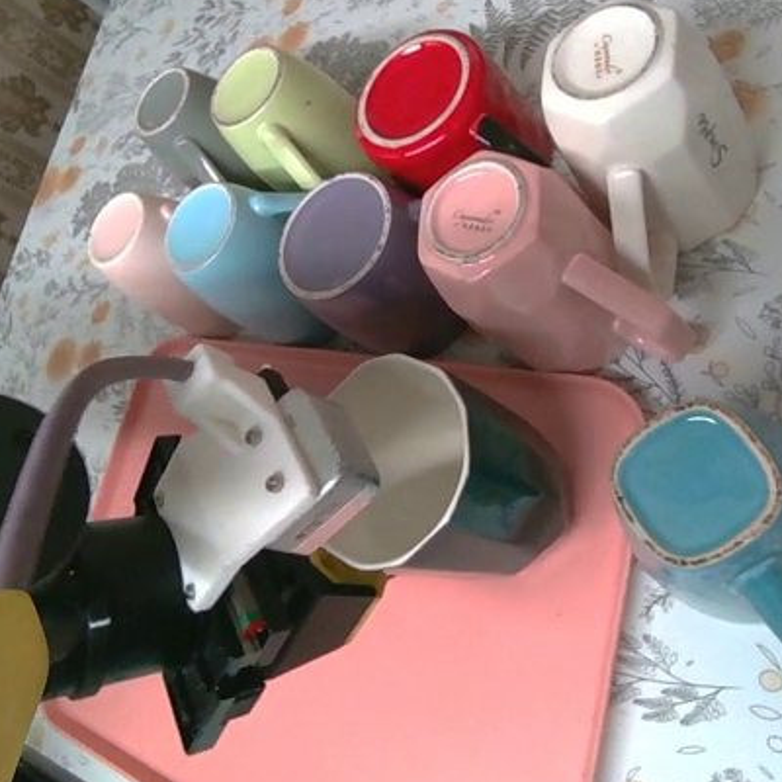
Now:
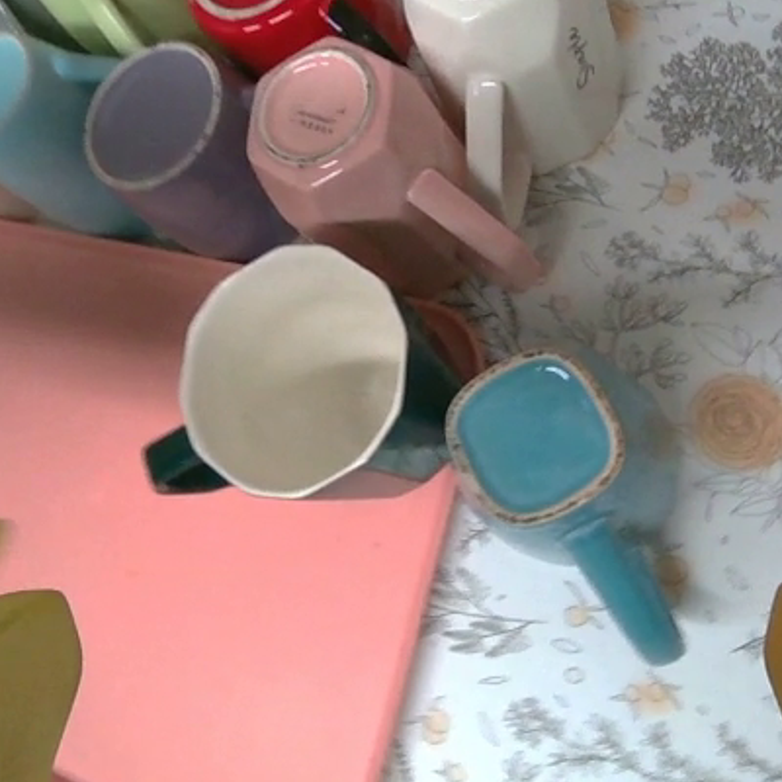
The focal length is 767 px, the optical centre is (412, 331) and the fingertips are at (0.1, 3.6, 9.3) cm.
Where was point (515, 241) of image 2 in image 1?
[667, 312]
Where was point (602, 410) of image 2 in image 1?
[757, 452]
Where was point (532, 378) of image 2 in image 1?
[686, 428]
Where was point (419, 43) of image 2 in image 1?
[561, 147]
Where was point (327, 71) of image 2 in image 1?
[482, 179]
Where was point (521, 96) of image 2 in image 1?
[659, 181]
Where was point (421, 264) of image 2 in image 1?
[580, 342]
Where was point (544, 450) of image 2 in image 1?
[705, 495]
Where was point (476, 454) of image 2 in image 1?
[639, 504]
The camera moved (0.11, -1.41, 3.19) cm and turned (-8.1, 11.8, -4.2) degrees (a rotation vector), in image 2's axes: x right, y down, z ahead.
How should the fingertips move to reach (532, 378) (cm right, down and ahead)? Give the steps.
In image 1: (686, 428)
Lens distortion: small
Corrected for the turn = (686, 428) rotated by (8.1, -11.8, 4.2) degrees = (513, 330)
Parallax in y = 330 - 378 = -48 px
Pixels from centre = 330 - 331 = -1 px
Depth = (focal length * move down - pixels from centre * move ahead) / parallax = (767 * (-1.41) - (-1) * 3.19) / (-48) = (-1081.47 - (-3.19)) / (-48) = -1078.28 / (-48) = 22.5 cm
Right of the camera = (x - centre x) * depth / focal length = (532 - 412) * 22.5 / 767 = 3.5 cm
Down from the camera = (y - centre y) * depth / focal length = (378 - 331) * 22.5 / 767 = 1.4 cm
Offset = (right, down, depth) - fingertips = (3.5, 1.4, 22.5) - (0.1, 3.6, 9.3) = (3.4, -2.2, 13.2) cm
Between the fingers? no
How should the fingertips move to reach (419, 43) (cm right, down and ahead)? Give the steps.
In image 1: (561, 147)
Lens distortion: small
Corrected for the turn = (561, 147) rotated by (8.1, -11.8, 4.2) degrees = (421, 39)
Parallax in y = 39 - 43 = -4 px, too small to triangulate
Estimated depth ≈ 29.6 cm
Right of the camera = (x - centre x) * depth / focal length = (419 - 412) * 29.6 / 767 = 0.3 cm
Down from the camera = (y - centre y) * depth / focal length = (43 - 331) * 29.6 / 767 = -11.1 cm
Offset = (right, down, depth) - fingertips = (0.3, -11.1, 29.6) - (0.1, 3.6, 9.3) = (0.2, -14.7, 20.3) cm
Between the fingers? no
